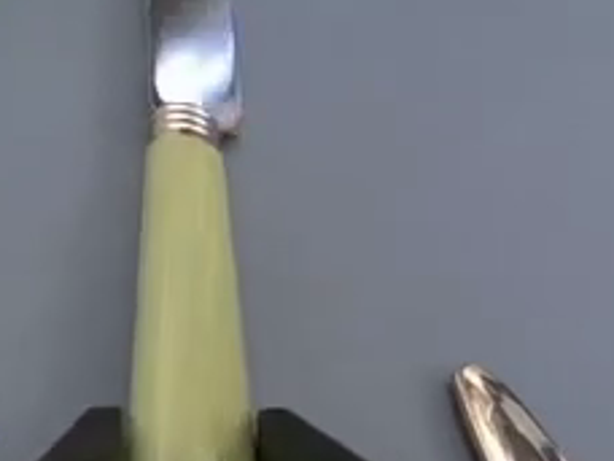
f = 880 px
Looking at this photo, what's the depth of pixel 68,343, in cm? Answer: 11.0 cm
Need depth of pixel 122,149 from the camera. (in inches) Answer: 5.2 in
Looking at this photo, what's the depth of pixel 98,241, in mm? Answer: 121 mm
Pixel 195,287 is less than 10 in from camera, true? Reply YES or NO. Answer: YES
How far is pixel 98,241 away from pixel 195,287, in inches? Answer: 0.9 in
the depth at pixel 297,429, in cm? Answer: 9.9 cm
